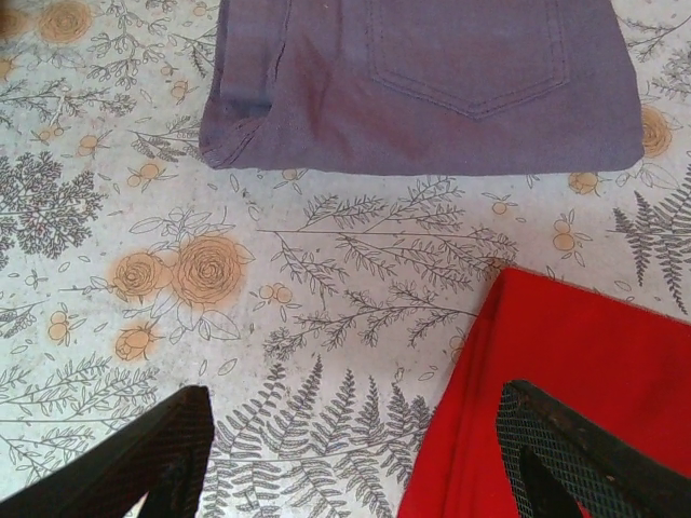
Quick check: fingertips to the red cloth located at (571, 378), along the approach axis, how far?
About 9 cm.
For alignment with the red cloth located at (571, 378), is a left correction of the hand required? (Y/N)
N.
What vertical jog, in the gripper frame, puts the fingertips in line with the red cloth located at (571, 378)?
8 cm down.
